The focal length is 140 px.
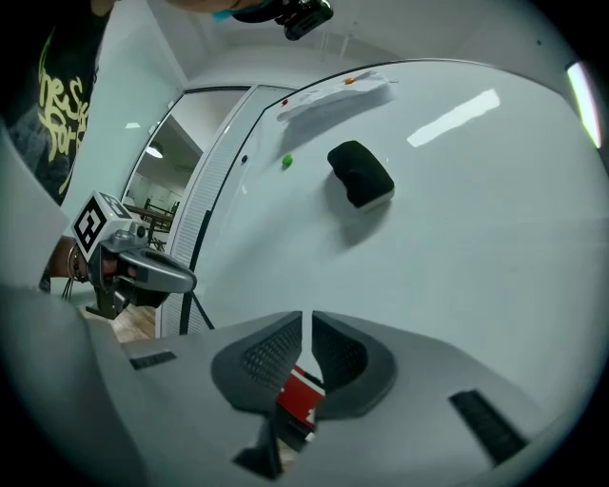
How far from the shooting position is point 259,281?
245 mm

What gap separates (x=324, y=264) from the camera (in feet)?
0.602

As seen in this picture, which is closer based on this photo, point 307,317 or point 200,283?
point 307,317

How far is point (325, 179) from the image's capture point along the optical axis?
0.233 meters

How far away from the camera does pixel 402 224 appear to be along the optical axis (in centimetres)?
14.2

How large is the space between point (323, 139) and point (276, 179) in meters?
0.144

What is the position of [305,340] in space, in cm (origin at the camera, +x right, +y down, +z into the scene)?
(0.1, 12.4, 15.8)

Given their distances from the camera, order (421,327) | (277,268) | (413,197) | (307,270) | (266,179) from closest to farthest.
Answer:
(421,327), (413,197), (307,270), (277,268), (266,179)

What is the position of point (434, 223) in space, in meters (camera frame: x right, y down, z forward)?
(0.137, -0.020, 0.121)

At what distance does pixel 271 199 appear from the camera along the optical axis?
0.311m

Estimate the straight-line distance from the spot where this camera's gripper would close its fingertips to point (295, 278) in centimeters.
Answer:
9.6

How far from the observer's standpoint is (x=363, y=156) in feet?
0.478

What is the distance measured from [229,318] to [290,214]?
25.1 centimetres

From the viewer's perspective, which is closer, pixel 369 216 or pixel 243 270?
pixel 369 216

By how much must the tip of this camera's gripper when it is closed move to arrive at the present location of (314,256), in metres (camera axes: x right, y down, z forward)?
(0.020, -0.033, 0.089)

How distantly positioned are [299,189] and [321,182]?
48 millimetres

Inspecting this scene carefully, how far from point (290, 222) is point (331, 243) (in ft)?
0.305

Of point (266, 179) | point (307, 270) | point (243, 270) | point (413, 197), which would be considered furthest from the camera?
point (266, 179)

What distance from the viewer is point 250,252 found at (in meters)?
0.288

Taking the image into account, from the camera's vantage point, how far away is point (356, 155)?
0.150 meters

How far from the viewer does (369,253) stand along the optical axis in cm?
15.4

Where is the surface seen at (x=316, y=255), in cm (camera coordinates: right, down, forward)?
(1.5, 1.9, 19.5)

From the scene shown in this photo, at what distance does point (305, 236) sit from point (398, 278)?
5.37 inches

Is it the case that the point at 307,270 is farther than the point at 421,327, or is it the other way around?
the point at 307,270

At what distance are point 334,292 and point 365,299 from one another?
3.8 centimetres

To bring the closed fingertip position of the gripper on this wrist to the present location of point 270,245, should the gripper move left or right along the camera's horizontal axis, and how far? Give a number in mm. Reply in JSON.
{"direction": "left", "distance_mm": 56}

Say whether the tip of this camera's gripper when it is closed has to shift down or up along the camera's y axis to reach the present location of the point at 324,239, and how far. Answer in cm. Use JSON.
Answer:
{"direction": "up", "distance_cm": 5.6}
